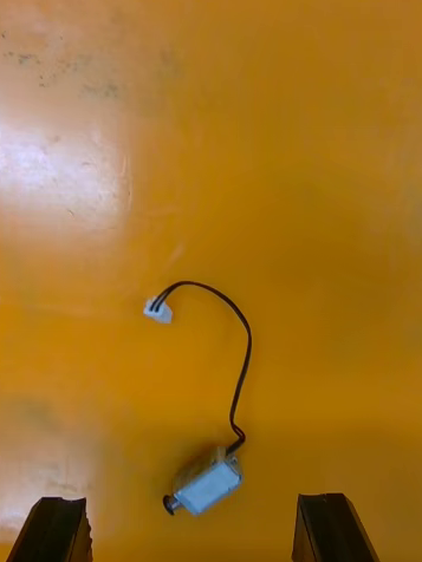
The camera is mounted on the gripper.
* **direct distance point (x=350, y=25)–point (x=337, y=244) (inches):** 2.5
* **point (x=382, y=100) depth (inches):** 5.5
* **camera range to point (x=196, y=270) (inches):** 5.6
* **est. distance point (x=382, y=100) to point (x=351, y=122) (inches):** 0.4
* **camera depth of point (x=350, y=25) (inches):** 5.3
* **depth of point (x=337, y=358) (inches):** 5.9
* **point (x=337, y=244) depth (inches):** 5.7
